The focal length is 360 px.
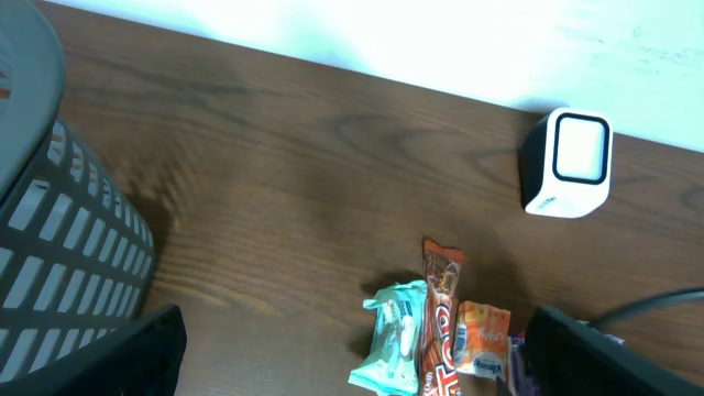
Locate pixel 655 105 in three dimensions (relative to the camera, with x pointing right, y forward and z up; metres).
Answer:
(0.410, 0.481, 0.128)

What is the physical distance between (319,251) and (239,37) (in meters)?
0.328

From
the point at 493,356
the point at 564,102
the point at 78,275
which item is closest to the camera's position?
the point at 78,275

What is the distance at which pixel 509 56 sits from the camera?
1.479ft

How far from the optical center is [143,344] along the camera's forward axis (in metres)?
0.081

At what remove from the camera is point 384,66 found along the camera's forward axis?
1.672ft

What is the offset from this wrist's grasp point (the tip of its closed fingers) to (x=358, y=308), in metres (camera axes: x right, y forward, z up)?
(0.005, 0.312, -0.092)

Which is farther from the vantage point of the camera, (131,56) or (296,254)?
(131,56)

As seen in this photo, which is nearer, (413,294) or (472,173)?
(413,294)

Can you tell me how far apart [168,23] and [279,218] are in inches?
13.09

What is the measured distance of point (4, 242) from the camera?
167mm

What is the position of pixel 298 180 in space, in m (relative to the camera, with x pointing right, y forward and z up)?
(-0.071, 0.454, 0.022)

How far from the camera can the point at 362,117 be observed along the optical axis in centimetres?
50.1

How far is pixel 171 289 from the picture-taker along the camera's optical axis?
0.389m

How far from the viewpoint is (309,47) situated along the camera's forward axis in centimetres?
50.1

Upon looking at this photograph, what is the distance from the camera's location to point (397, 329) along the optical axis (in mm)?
368

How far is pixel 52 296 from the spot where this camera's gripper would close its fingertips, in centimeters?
21.9

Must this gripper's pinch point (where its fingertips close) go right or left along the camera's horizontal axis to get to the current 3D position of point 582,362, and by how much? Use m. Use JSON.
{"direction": "right", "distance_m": 0.048}

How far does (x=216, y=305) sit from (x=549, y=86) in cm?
50.8

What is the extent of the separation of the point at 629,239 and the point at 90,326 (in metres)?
0.619

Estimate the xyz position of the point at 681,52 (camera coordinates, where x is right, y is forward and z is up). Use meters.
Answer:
(0.372, 0.403, 0.167)

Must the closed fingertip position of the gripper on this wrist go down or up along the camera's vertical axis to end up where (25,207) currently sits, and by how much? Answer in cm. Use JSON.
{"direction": "up", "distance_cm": 2.9}

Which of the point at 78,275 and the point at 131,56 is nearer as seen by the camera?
the point at 78,275

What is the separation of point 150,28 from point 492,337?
1.993 ft

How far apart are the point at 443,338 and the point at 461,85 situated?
347mm

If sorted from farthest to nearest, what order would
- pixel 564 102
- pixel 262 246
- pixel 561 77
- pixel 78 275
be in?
pixel 564 102
pixel 561 77
pixel 262 246
pixel 78 275

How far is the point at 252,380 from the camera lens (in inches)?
14.49
